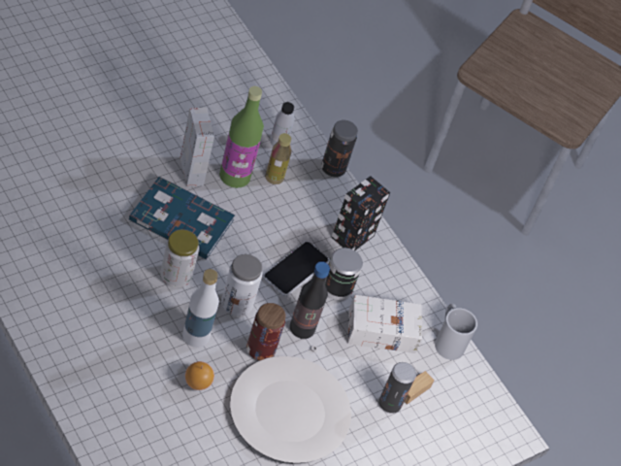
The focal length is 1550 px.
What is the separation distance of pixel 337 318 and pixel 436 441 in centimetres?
36.5

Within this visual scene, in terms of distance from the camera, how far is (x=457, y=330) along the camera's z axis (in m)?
3.530

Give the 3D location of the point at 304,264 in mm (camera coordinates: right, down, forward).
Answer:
(-15, 73, 3582)

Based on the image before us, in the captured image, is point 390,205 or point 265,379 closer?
point 265,379

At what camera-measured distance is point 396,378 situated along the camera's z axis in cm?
328.9

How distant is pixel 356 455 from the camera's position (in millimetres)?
3308

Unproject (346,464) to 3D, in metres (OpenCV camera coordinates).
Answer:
(0.077, 0.491, 3.290)

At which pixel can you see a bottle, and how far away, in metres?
(278, 159), 3.650 metres

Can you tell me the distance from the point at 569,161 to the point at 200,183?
6.360 feet

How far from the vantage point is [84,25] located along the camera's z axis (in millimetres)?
3919

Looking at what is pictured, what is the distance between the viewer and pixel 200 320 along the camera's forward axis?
3.317 meters

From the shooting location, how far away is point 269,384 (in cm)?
336.9

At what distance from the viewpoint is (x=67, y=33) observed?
3.892 m

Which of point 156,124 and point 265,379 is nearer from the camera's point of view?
point 265,379

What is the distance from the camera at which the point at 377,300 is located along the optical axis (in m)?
3.493

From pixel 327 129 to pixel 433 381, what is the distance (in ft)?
6.006

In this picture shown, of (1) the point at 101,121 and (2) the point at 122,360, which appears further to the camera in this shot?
(1) the point at 101,121

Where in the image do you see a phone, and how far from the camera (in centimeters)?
[295,268], 357.0 centimeters

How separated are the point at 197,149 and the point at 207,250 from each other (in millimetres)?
234
